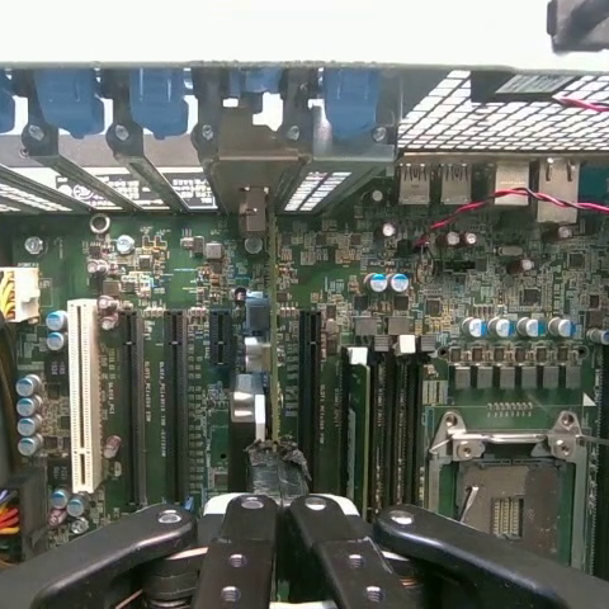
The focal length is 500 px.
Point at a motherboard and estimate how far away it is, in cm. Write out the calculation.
Position in the image: (419, 367)
Edge pixels: (17, 352), (599, 378)
Size in the image = √((599 − 17)² + (378 − 352)²) = 583 px
Real size ≈ 27.3 cm
Depth = focal length × real size ÷ size in the image = 500 × 27.3 ÷ 583 = 23.4 cm
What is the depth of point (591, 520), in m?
0.238
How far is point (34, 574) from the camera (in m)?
0.077
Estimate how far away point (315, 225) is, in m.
0.228
